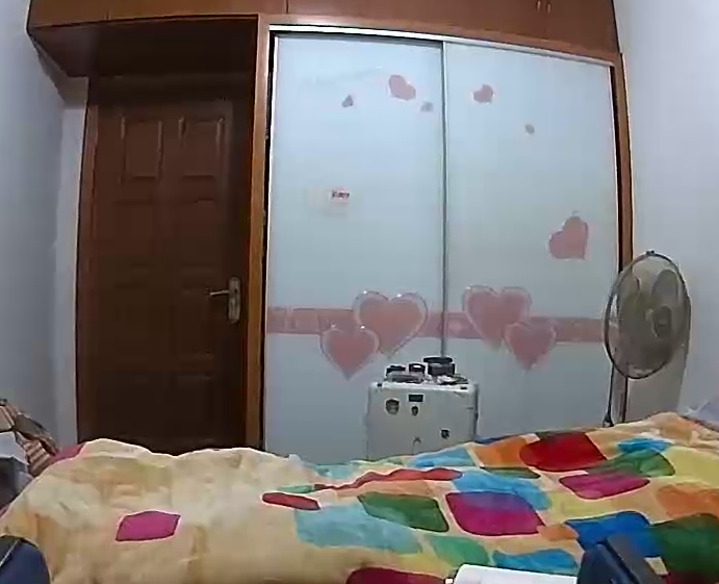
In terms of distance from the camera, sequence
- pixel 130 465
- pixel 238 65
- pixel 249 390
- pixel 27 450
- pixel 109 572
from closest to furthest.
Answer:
pixel 109 572 → pixel 130 465 → pixel 27 450 → pixel 249 390 → pixel 238 65

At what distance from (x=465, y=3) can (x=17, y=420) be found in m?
2.42

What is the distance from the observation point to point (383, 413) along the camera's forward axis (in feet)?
6.82

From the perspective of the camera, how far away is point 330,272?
2.47 metres

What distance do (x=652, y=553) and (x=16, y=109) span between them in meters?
2.65

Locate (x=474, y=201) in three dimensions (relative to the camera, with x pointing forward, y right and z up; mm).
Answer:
(2525, 463, 366)

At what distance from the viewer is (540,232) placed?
2.54 metres

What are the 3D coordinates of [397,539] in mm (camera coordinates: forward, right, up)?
(862, 58, -350)

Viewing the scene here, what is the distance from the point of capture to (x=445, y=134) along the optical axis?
2.52 m

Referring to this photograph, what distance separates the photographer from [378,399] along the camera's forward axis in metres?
2.11

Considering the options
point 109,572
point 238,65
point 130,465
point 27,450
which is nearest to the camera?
point 109,572

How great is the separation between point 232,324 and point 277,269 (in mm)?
653

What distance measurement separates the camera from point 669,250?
2.28 metres

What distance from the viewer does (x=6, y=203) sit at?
2.27 m

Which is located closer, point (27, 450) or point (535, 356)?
point (27, 450)

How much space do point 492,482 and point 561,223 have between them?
5.386ft

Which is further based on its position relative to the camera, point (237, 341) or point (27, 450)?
point (237, 341)

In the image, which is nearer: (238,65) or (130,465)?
(130,465)

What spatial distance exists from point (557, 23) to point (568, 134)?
0.53 metres

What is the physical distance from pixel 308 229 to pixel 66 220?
1332mm

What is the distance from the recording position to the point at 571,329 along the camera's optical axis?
253.4 cm

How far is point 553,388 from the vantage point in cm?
251.1

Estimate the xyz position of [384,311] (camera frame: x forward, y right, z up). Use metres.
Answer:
(2.478, 0.097, -0.075)
